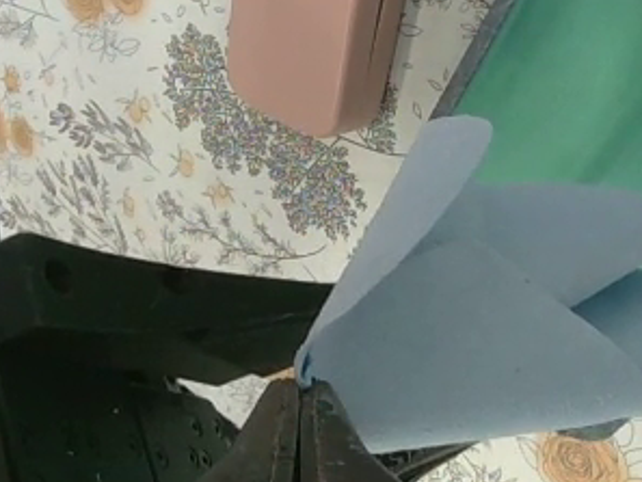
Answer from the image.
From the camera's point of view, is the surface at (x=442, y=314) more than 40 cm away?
no

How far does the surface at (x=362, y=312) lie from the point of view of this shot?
~16.6 cm

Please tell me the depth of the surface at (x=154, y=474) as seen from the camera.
~19.6 cm

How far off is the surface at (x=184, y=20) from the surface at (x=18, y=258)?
~29.1 cm

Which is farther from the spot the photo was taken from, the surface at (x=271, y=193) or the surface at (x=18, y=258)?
the surface at (x=271, y=193)

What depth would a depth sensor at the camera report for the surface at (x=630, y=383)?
~18.0 cm

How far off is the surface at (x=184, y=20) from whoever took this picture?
~43.5 cm

